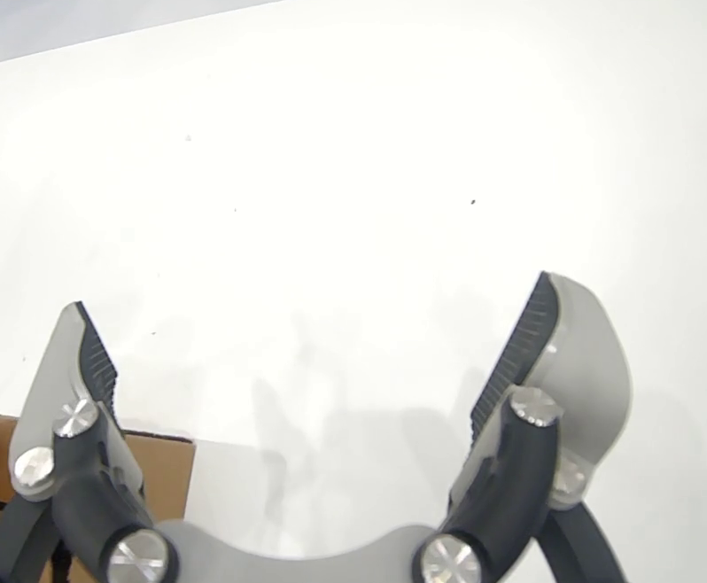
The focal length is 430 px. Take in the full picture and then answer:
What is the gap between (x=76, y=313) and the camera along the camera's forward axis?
97 mm

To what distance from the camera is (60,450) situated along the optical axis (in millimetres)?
72

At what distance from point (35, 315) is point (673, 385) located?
1.396ft

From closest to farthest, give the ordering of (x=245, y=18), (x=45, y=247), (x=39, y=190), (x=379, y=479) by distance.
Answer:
(x=379, y=479) → (x=45, y=247) → (x=39, y=190) → (x=245, y=18)

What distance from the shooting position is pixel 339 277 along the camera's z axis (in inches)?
11.15

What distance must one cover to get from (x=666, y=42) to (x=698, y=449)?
0.895ft

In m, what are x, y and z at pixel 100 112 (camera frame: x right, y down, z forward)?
(-0.266, -0.193, 0.415)

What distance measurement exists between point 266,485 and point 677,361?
0.220 meters

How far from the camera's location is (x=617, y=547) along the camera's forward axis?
0.669ft

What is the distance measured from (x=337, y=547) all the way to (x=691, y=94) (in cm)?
35.0

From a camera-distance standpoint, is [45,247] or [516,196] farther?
[45,247]

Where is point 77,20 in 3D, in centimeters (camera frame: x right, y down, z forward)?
(-144.8, -145.9, 200.1)

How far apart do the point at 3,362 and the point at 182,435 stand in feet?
0.603

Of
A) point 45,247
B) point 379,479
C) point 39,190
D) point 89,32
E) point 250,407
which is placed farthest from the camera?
point 89,32

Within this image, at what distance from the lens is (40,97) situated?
0.457 metres

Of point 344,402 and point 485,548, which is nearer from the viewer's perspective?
point 485,548

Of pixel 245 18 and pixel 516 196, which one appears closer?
pixel 516 196

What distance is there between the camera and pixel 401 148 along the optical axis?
0.318 meters

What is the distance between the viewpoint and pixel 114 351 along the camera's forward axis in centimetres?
28.9

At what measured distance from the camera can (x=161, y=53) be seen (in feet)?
1.432

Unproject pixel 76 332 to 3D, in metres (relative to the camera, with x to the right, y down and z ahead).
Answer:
(-0.065, 0.010, 0.093)

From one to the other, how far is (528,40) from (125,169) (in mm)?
354

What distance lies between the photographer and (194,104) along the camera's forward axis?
387 mm
